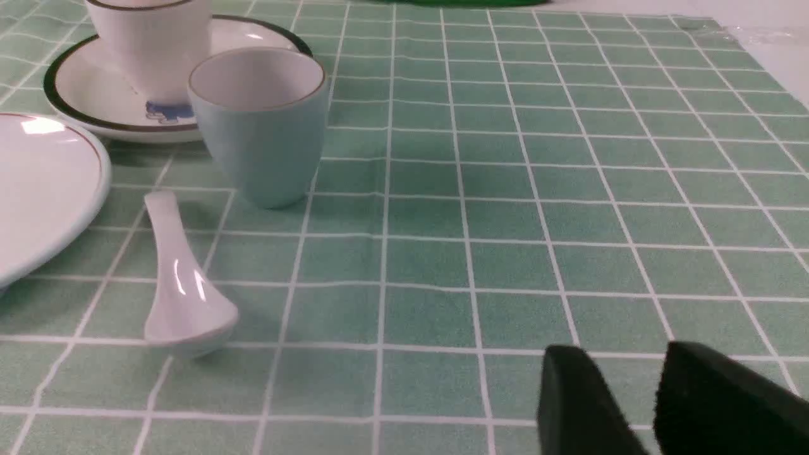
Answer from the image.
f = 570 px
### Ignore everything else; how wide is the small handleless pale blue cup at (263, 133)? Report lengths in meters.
0.067

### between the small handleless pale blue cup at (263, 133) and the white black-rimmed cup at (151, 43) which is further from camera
white black-rimmed cup

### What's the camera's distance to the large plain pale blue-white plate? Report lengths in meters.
0.342

